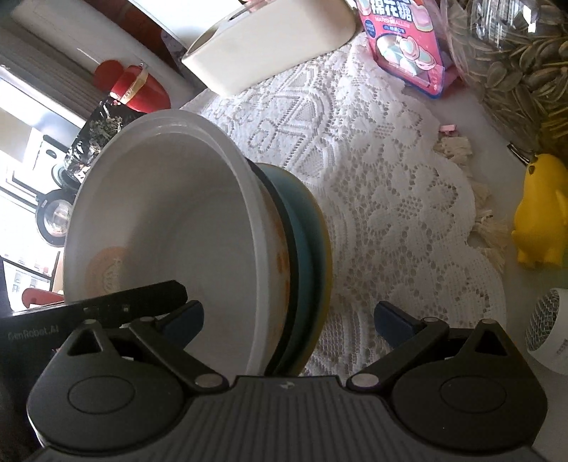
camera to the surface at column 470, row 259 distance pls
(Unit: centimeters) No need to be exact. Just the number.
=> 13
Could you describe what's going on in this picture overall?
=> A black two-fingered gripper is reaching over a table covered with a white lacy cloth, with one finger inside a stack of bowls tipped on its side. Around it are a clear container of seeds, a yellow figurine, a pink packet and a pale tub. The left side of the background is cluttered and brightly lit.
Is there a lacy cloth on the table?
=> Yes, a white one.
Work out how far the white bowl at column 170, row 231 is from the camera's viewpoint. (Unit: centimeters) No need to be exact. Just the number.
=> 15
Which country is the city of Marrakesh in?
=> Marrakesh is in Morocco.
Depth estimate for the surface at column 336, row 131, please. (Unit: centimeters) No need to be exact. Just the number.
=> 22
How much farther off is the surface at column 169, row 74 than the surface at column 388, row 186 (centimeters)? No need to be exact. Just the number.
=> 117
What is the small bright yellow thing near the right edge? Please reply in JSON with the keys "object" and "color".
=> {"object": "small animal-shaped figurine", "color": "yellow"}
